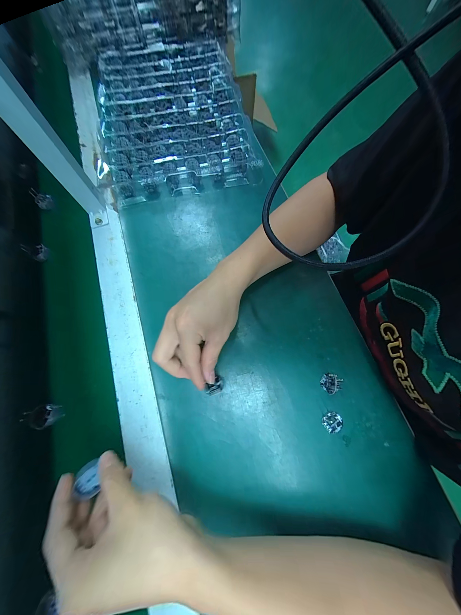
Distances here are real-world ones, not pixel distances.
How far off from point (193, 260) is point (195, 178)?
15.8cm

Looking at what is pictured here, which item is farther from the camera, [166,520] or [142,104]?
[142,104]

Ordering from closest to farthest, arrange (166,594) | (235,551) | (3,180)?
(166,594) → (235,551) → (3,180)

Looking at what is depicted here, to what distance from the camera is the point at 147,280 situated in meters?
0.33

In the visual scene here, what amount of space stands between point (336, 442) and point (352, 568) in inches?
3.95

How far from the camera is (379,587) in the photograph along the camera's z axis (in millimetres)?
174

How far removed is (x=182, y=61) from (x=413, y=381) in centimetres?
76.3

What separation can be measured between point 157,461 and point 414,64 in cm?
42.1

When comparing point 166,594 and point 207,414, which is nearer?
point 166,594

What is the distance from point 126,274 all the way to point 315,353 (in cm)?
31.5

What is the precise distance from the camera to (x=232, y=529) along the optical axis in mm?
238

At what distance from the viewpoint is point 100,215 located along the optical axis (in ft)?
1.20

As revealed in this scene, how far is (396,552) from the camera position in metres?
0.20

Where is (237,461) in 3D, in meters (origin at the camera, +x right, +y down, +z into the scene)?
(0.009, 0.194, 0.258)

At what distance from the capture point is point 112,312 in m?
0.31

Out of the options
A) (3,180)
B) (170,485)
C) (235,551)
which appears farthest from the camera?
(3,180)

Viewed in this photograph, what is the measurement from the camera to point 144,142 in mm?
392

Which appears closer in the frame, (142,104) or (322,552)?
(322,552)

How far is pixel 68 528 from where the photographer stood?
0.562ft

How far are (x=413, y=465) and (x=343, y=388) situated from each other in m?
0.11

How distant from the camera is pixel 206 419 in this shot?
269mm

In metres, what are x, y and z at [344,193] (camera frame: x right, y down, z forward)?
(0.144, -0.144, 0.259)

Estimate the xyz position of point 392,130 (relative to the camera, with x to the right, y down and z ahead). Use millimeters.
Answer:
(154, -168, 195)
